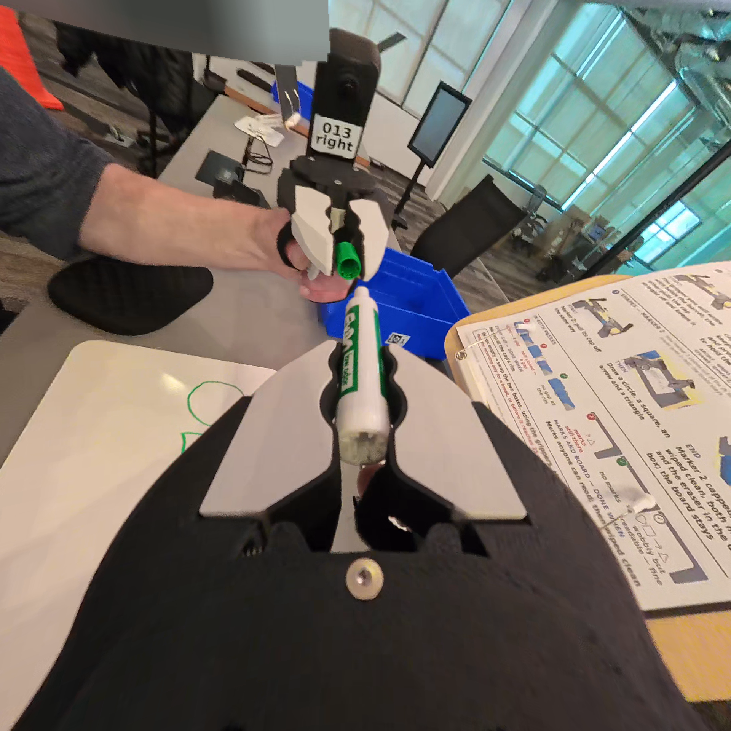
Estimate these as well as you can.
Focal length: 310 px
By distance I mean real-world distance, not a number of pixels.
How far apart, point to point, are pixel [674, 78] and pixel [211, 130]? No need to be exact.
~618 cm
the depth at pixel [146, 138]? No need to be exact.
The depth is 221 cm.
How far from the camera would you say pixel [211, 130] is? No need to be exact.
109 cm or so.
Given 80 cm, is pixel [232, 369] nearer the camera than that?
yep
Checking: how far is pixel [674, 78] from my camera right now? No need to be exact.
It's roughly 401 cm from the lens.
Compute the depth of pixel [60, 340] in camera coordinates. No need to be exact.
It's about 33 cm away.
How much distance separates the camera from pixel [650, 138]? No need to be exact.
That's 452 cm.
